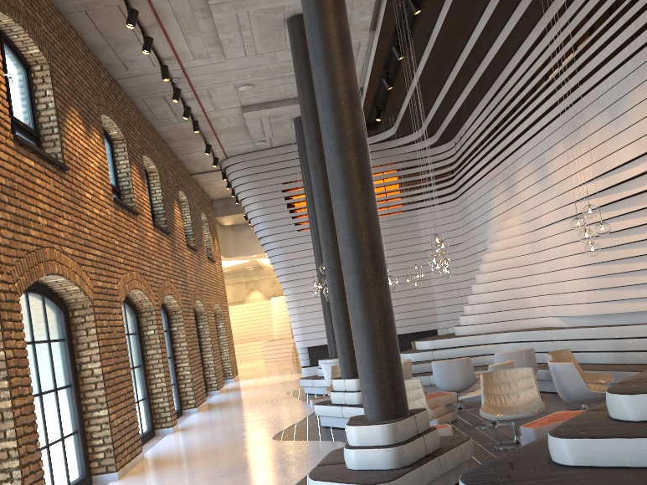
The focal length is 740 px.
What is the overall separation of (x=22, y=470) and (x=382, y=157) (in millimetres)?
14236

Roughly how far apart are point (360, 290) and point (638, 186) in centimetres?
449

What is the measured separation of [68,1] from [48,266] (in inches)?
153

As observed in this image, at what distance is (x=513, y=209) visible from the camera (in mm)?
13477

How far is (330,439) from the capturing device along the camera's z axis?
9727mm

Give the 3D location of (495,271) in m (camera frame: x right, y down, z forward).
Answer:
(3.19, 0.55, 13.92)

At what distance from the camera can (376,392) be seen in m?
6.06

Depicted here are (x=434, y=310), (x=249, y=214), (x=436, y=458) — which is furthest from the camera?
(x=249, y=214)

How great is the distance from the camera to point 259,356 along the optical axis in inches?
1445

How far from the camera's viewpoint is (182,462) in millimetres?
9502

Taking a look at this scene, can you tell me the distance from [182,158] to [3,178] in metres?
12.1

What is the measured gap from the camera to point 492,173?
14510 mm

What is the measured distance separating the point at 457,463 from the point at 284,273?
1334 cm

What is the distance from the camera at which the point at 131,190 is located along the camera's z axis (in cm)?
1262

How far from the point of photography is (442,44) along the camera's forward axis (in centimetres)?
1256

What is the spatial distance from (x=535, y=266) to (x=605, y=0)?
4628 mm

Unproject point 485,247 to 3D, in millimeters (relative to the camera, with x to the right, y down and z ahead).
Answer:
(3379, 128, 15670)

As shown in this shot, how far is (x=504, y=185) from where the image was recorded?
13842 mm

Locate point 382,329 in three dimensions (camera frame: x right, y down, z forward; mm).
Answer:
(483, 718, 6107)

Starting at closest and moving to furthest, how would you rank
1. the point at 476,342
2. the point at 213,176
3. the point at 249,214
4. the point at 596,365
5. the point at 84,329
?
the point at 84,329 → the point at 596,365 → the point at 476,342 → the point at 249,214 → the point at 213,176

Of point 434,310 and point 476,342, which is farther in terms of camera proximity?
point 434,310

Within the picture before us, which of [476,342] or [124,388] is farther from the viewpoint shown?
[476,342]

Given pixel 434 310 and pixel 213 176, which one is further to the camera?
pixel 213 176
